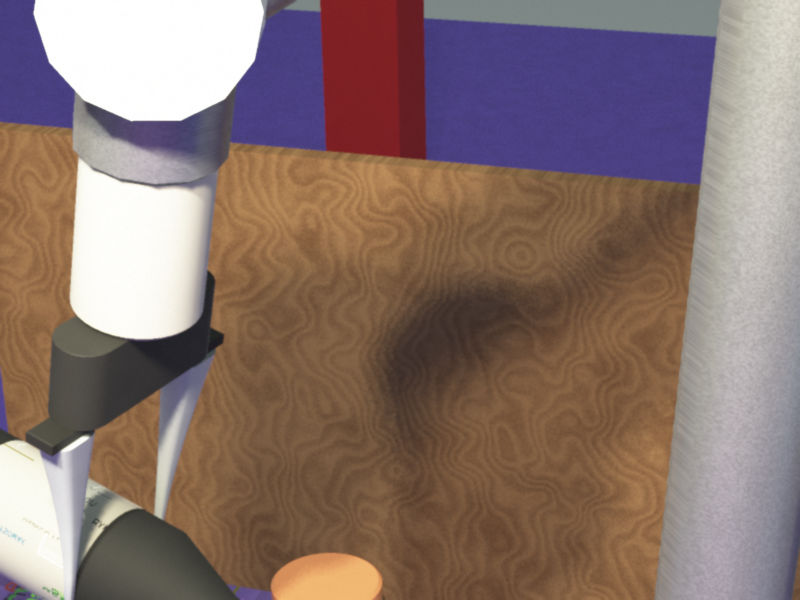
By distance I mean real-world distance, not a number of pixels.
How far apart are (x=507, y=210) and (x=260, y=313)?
0.255m

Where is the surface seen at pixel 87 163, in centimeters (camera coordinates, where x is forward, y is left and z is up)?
(70.8, 12.3, 5.4)

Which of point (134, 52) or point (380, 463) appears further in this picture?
point (380, 463)

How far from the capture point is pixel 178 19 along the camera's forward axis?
2.137 ft

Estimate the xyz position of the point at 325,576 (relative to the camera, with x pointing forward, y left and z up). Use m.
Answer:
(1.078, 0.045, -0.166)

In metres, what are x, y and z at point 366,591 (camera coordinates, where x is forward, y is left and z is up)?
(1.061, 0.020, -0.172)

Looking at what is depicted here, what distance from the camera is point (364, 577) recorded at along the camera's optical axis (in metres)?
1.076

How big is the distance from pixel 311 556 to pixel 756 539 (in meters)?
0.367

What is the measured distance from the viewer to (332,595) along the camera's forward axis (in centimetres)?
105.8

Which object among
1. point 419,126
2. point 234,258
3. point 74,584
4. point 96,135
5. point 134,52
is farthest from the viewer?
point 419,126

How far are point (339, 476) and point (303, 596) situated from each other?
563mm

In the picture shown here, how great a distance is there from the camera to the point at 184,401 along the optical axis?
0.827 metres

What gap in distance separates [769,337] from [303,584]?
0.403 metres

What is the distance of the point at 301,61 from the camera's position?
17.302 ft

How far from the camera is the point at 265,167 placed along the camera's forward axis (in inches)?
60.07

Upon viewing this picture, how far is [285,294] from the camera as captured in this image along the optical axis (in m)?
1.567

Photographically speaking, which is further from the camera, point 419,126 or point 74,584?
point 419,126

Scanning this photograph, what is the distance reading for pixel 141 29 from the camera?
2.143 ft

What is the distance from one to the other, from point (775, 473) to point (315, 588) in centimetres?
36.1

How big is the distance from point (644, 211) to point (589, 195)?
4.6cm

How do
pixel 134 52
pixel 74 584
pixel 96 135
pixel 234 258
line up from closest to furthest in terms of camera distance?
pixel 134 52, pixel 96 135, pixel 74 584, pixel 234 258

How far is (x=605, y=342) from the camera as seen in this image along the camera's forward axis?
148.2 centimetres

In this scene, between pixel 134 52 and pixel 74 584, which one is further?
pixel 74 584
